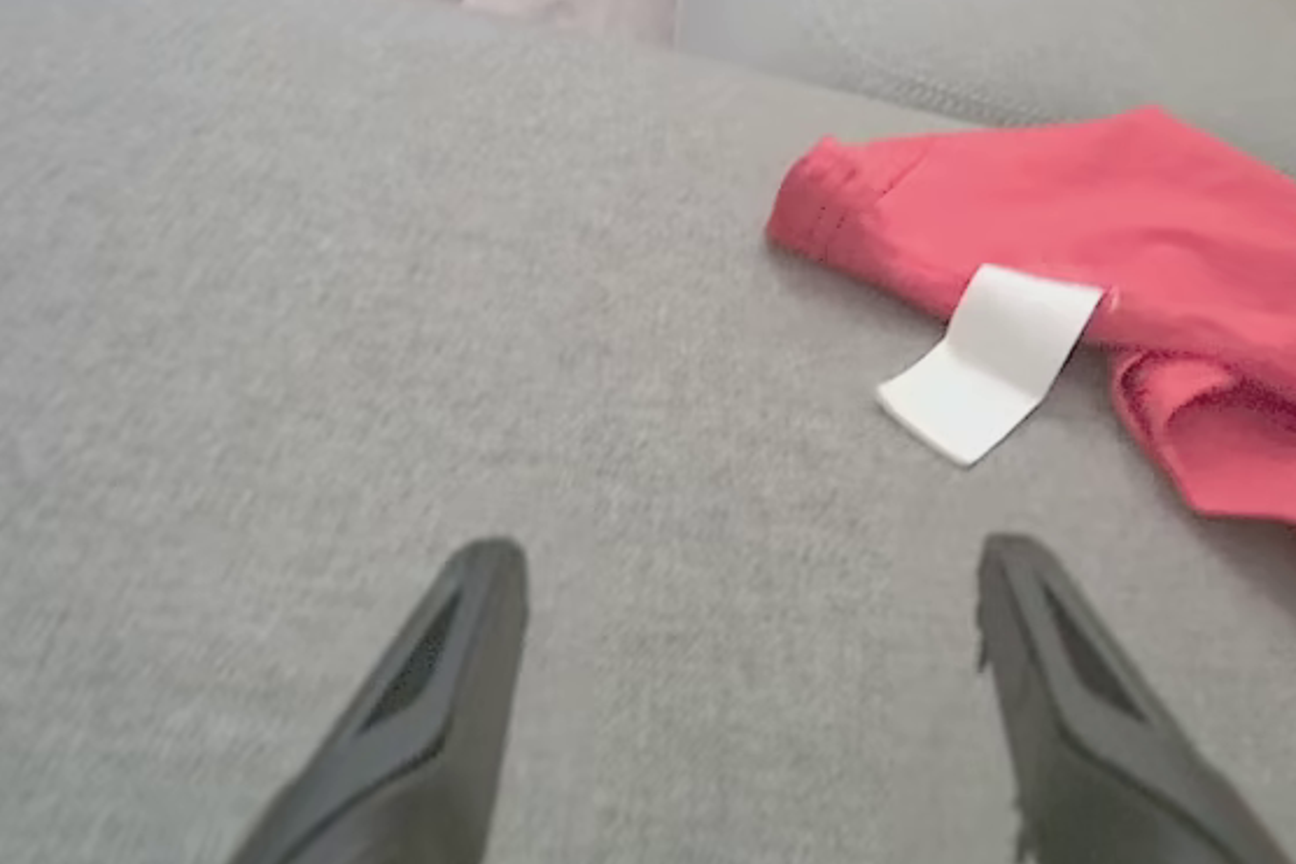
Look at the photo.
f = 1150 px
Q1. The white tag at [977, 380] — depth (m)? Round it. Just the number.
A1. 0.24

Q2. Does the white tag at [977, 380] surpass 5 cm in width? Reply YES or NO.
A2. NO

